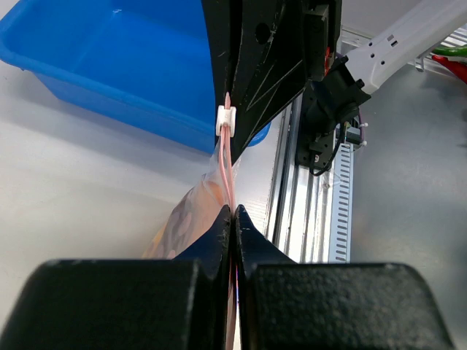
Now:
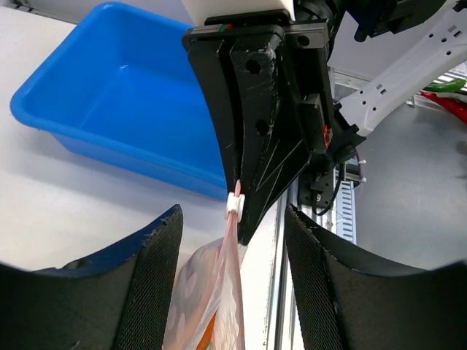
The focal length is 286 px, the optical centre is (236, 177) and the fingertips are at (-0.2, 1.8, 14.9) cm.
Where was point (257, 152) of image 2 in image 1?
[254, 62]
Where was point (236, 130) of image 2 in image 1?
[232, 36]
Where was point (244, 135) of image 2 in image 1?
[240, 42]
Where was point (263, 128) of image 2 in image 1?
[263, 36]
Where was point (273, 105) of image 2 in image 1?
[279, 6]
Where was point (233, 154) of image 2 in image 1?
[226, 65]
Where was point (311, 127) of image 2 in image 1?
[313, 47]
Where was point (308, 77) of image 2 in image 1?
out of view
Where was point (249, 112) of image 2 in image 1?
[250, 13]
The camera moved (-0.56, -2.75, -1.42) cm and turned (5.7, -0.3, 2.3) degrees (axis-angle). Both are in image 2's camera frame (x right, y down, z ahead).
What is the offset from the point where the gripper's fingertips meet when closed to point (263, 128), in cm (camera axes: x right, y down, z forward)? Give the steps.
In image 1: (263, 36)
Lens distortion: small
With the camera's turn undone = (263, 36) rotated by (-5.7, 0.3, -2.3) degrees = (258, 69)
Shift in y = 69 − 128 = -59 px
Pixels from centre = 69 − 177 = -108 px
Depth = (focal length × move down − pixels from centre × move ahead) / shift = (286 × (-2.75) − (-108) × (-1.42)) / (-59) = (-786.5 − 153.36) / (-59) = -939.86 / (-59) = 15.9 cm
Right of the camera = (x − centre x) × depth / focal length = (263 − 236) × 15.9 / 286 = 1.5 cm
Down from the camera = (y − centre y) × depth / focal length = (128 − 177) × 15.9 / 286 = -2.7 cm
From the fingertips = (right, down, depth) − fingertips = (1.5, -2.7, 15.9) − (-0.2, 1.8, 14.9) = (1.7, -4.5, 1.0) cm
Would the fingertips close on that exact spot? no
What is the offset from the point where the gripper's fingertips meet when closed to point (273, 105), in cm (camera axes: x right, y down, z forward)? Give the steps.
In image 1: (279, 6)
Lens distortion: small
With the camera's turn undone = (279, 6) rotated by (-5.7, 0.3, -2.3) degrees = (272, 41)
Shift in y = 41 − 105 = -64 px
Pixels from centre = 41 − 177 = -136 px
Depth = (focal length × move down − pixels from centre × move ahead) / shift = (286 × (-2.75) − (-136) × (-1.42)) / (-64) = (-786.5 − 193.12) / (-64) = -979.62 / (-64) = 15.3 cm
Right of the camera = (x − centre x) × depth / focal length = (273 − 236) × 15.3 / 286 = 2.0 cm
Down from the camera = (y − centre y) × depth / focal length = (105 − 177) × 15.3 / 286 = -3.9 cm
From the fingertips = (right, down, depth) − fingertips = (2.0, -3.9, 15.3) − (-0.2, 1.8, 14.9) = (2.2, -5.7, 0.4) cm
Would the fingertips close on that exact spot? no
